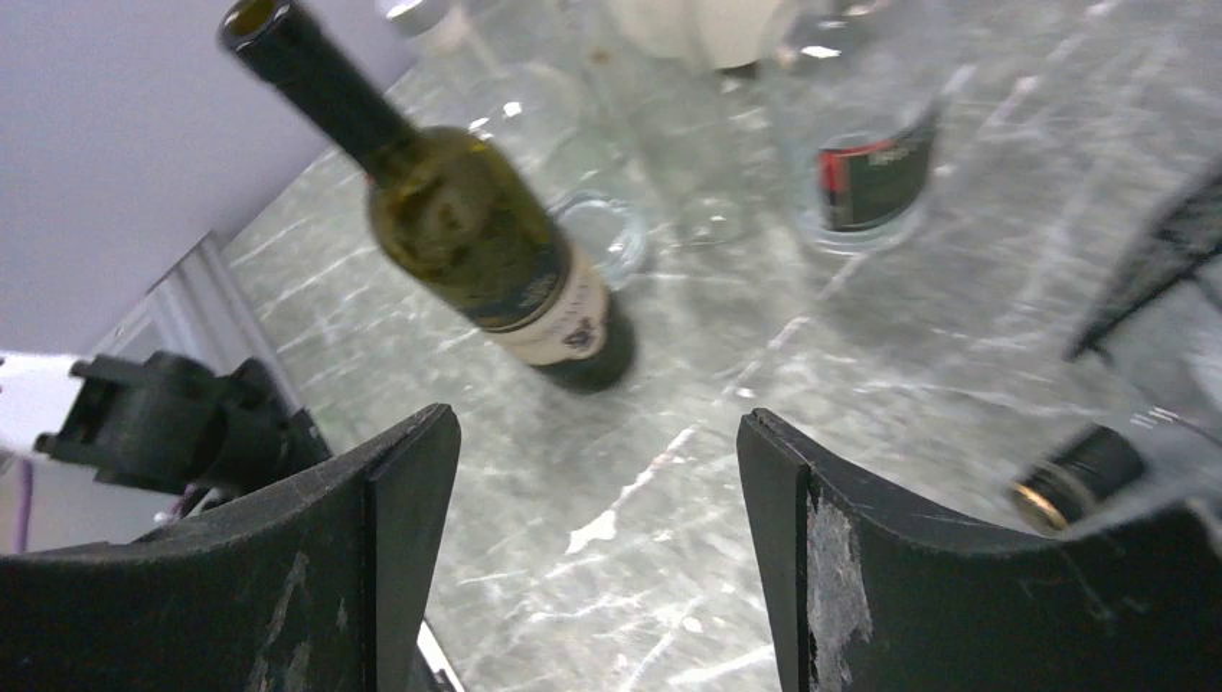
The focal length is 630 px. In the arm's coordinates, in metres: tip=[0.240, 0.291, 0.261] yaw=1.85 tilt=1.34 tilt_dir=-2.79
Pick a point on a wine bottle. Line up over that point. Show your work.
Wine bottle: pixel (469, 234)
Going straight down, the gripper lands at: (753, 553)
Error right in the picture ≈ -0.084 m
Error up in the picture ≈ 0.114 m
Picture right, in the arm's axes = (cos(yaw), sin(yaw)) = (cos(1.85), sin(1.85)) = (-0.276, 0.961)
Picture up, in the arm's axes = (-sin(yaw), cos(yaw)) = (-0.961, -0.276)
Move = error right · picture right + error up · picture up = -0.084 · (-0.276, 0.961) + 0.114 · (-0.961, -0.276) = (-0.086, -0.112) m
Target = tip + move = (0.240, 0.291) + (-0.086, -0.112) = (0.154, 0.179) m
Distance to move = √((-0.086)² + (-0.112)²) = 0.141 m
Already lined up (within 0.02 m)? 0.141 ≥ 0.02, so no
